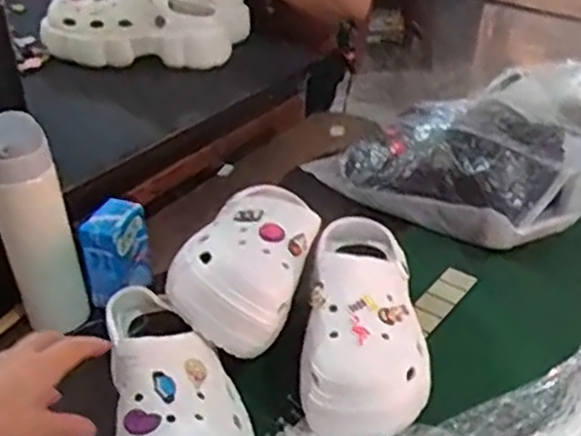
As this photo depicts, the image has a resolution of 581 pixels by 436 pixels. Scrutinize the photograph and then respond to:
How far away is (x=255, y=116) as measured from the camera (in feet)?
3.589

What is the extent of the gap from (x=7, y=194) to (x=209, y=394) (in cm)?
27.3

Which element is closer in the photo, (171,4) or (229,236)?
(229,236)

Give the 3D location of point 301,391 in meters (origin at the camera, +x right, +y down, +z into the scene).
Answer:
(0.010, 0.158, 0.650)

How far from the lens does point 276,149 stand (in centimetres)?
114.5

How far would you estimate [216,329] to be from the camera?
2.146 ft

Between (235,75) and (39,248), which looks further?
(235,75)

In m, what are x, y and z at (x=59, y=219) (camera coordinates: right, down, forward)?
(-0.222, 0.003, 0.720)

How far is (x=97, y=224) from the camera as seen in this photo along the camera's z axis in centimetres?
76.0

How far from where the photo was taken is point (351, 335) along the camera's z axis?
0.642 metres

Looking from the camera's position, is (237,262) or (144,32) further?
(144,32)

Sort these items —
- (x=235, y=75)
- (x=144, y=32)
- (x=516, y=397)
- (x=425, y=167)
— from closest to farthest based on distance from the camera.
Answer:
1. (x=516, y=397)
2. (x=425, y=167)
3. (x=144, y=32)
4. (x=235, y=75)

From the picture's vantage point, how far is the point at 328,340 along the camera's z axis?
64.1 cm

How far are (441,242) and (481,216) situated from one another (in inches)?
3.37

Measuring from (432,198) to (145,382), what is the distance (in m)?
0.476

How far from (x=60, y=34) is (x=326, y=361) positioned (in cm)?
71.5

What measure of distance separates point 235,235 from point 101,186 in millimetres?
279

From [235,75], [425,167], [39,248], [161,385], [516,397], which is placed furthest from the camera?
[235,75]

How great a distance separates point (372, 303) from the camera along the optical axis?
2.180 ft

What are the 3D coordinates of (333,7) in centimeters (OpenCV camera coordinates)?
(7.7, -36.1, 129.8)

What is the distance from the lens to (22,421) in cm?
49.7

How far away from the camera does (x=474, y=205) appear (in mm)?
881

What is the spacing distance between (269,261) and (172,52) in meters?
0.512
